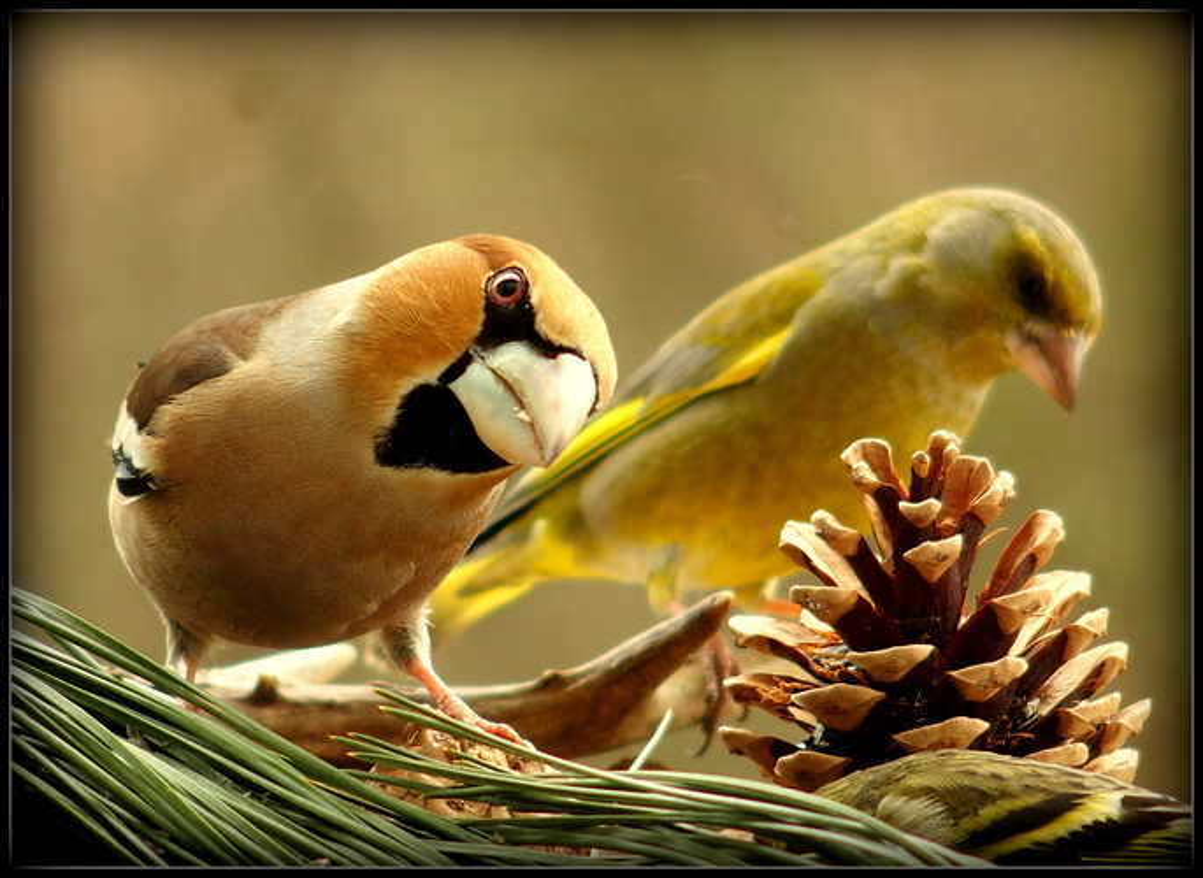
Kindly provide the distance between the spot at pixel (338, 501) and the pine cone at pixel (931, 636). Answer in centimeters. Format: JSON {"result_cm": 9.5}
Kindly provide the distance between the green-yellow bird at pixel (791, 401) and the brown bird at pixel (348, 446). Answer in centimeters. Format: JSON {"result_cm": 11.0}
Kindly provide the distance between the spot at pixel (775, 171) and the spot at pixel (436, 155). Answer in centimeters. Format: JSON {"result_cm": 6.8}
What's the depth to the pine cone? Answer in centimeters. Format: JSON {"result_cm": 23.5}
nearer the camera? the brown bird at pixel (348, 446) or the green-yellow bird at pixel (791, 401)
Format: JSON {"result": "brown bird"}
For this image, determine the depth of the spot at pixel (884, 606). Answer in centimeters. Format: JSON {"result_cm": 23.7}
Tell me the distance from the camera to the spot at pixel (436, 155). Answer in centimeters. Format: JSON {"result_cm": 29.4}
